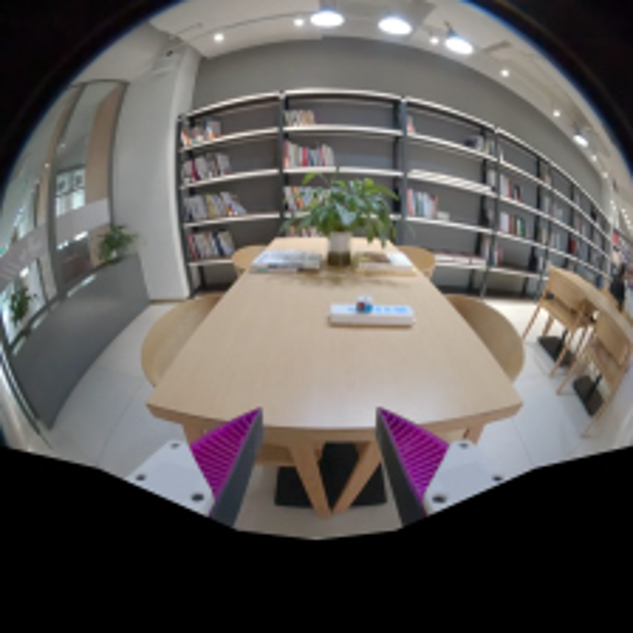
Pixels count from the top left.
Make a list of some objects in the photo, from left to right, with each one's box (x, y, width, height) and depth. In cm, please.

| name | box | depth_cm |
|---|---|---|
| wooden chair | [141, 294, 82, 93] | 66.9 |
| wooden chair | [232, 246, 34, 31] | 118.2 |
| book | [252, 252, 70, 19] | 91.5 |
| white power strip | [331, 305, 84, 20] | 55.7 |
| book | [353, 252, 62, 22] | 87.8 |
| wooden chair | [398, 246, 37, 31] | 123.8 |
| wooden chair | [446, 297, 80, 84] | 64.0 |

